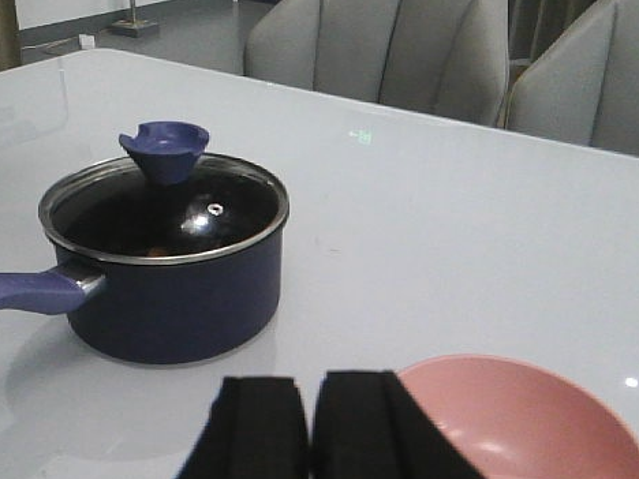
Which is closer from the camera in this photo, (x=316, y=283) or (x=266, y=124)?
(x=316, y=283)

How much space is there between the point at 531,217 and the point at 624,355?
0.210m

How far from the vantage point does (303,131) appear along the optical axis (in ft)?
2.831

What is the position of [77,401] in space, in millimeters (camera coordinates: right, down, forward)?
(-153, 103, 422)

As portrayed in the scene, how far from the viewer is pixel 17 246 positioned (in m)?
0.582

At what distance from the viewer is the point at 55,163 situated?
73.9 cm

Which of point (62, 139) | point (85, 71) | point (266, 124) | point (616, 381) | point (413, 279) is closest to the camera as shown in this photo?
point (616, 381)

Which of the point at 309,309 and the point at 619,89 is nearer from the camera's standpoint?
the point at 309,309

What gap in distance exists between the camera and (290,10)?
1227 mm

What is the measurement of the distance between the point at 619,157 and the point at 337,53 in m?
0.593

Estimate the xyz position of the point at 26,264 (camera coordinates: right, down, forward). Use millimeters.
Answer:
(-246, 21, 559)

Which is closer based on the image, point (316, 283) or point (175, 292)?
point (175, 292)

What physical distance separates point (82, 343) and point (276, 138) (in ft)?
1.410

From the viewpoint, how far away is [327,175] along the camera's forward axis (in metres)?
0.746

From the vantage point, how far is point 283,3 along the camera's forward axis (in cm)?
123.3

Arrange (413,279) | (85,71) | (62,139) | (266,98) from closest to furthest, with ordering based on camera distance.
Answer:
(413,279)
(62,139)
(266,98)
(85,71)

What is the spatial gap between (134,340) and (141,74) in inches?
27.82

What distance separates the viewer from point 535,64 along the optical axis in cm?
105.5

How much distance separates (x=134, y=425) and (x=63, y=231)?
0.133 m

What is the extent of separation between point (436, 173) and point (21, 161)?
0.463 meters

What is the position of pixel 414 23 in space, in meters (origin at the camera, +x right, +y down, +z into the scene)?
(0.167, -0.381, 1.200)

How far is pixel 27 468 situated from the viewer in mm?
375

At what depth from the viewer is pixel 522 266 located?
0.593 metres
